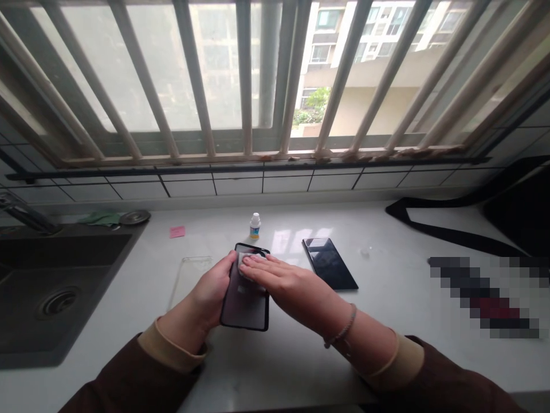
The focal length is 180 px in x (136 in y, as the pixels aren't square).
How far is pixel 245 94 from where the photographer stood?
0.39 metres

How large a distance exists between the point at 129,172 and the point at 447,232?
89.6cm

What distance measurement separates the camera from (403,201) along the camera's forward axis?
698mm

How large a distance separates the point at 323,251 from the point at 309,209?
7.50 inches

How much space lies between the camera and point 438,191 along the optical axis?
0.71 m

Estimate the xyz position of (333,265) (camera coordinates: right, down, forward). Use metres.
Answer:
(0.127, 0.177, 0.434)

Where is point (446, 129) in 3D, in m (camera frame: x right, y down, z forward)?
(0.450, -0.275, 0.573)

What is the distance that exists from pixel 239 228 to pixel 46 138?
0.65 m

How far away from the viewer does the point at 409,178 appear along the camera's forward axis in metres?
0.68

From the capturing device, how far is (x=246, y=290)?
295mm

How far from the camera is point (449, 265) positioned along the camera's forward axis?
450 mm

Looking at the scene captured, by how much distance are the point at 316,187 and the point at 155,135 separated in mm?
498

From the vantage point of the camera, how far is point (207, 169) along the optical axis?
19.65 inches

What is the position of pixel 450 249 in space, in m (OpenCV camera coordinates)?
(0.415, 0.138, 0.514)

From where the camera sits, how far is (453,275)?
1.455 ft

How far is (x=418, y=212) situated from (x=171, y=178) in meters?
0.73

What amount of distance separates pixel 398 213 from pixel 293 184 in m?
0.35

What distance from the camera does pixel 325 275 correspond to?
16.32 inches
